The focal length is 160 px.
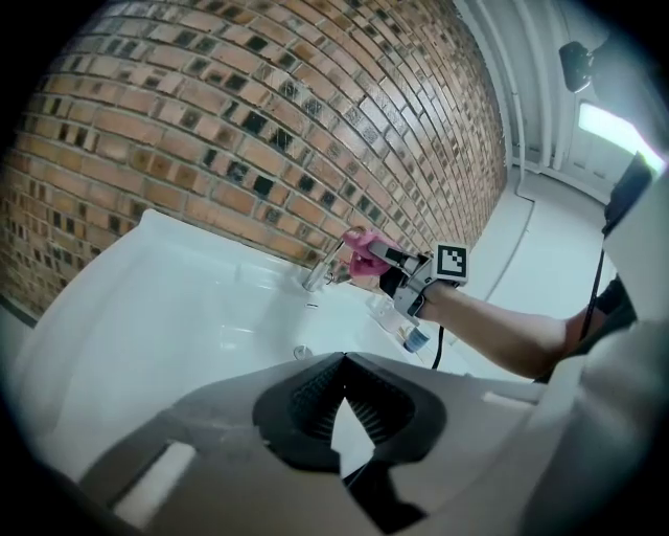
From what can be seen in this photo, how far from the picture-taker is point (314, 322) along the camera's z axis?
444 mm

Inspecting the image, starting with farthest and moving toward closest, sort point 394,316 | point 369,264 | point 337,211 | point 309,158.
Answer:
point 394,316 → point 337,211 → point 309,158 → point 369,264

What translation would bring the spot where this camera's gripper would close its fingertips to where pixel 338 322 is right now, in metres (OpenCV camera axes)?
(-0.005, 0.123, 0.401)

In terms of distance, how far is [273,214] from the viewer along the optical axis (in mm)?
411

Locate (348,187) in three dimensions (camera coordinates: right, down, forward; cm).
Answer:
(3.5, -26.1, 46.4)

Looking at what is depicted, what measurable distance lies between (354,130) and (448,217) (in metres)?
0.719

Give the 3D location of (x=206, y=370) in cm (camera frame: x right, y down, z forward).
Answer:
(-22.0, 16.8, 19.3)

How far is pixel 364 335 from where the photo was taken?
56.0 cm

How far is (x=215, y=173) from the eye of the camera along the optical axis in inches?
11.36

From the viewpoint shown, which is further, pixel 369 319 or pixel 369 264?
pixel 369 319

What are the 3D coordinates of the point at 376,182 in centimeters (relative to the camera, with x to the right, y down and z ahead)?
(13.5, -30.1, 49.2)

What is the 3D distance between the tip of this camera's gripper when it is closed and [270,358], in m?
0.265

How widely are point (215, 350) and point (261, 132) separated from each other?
0.480m

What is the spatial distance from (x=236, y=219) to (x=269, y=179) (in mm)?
137

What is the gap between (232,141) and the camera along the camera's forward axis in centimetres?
26.7

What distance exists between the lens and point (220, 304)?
0.285m

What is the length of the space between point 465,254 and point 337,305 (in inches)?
16.70

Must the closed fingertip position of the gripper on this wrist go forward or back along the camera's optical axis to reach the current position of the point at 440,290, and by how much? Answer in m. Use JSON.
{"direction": "forward", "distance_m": 0.130}

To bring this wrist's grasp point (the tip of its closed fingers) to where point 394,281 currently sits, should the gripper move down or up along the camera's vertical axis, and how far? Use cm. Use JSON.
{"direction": "up", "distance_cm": 3.2}

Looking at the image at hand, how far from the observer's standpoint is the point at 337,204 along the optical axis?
0.480 m

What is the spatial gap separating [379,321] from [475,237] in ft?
4.029

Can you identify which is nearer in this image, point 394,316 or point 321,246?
point 321,246

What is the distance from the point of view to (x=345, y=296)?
2.034ft

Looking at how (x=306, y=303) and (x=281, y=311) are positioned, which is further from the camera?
(x=306, y=303)

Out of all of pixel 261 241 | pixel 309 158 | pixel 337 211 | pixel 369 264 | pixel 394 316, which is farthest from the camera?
pixel 394 316

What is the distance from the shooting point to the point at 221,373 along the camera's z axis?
207 millimetres

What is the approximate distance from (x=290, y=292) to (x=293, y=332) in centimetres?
12.1
